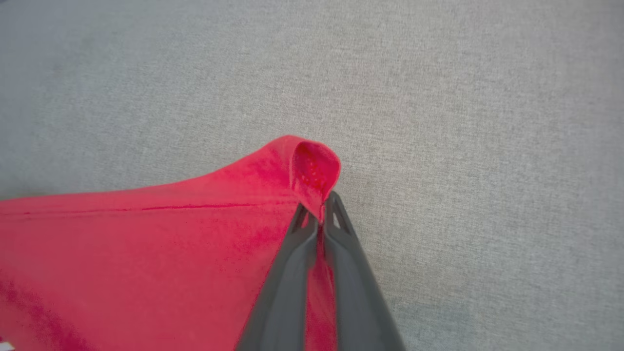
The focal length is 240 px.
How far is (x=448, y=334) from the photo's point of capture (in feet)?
0.497

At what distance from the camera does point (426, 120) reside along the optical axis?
182 mm

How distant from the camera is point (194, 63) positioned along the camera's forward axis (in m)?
0.228

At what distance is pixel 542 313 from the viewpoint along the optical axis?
0.146m

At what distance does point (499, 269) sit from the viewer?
15.4cm

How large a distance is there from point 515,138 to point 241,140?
20.9 centimetres

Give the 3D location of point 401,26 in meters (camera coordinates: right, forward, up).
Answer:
(0.080, 0.210, 0.131)

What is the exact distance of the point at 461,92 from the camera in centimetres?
18.5

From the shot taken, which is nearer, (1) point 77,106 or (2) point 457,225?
(2) point 457,225

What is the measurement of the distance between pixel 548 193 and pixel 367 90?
5.82 inches

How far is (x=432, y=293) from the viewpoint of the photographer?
157 millimetres

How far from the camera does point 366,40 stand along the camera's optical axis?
0.687 ft

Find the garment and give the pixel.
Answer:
(312, 171)

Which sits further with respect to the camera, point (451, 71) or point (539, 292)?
point (451, 71)

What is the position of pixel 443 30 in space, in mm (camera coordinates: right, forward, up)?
(114, 203, 124)

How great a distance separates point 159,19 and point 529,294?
16.04 inches

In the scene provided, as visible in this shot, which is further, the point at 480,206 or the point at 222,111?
the point at 222,111

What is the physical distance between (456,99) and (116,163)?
296 millimetres
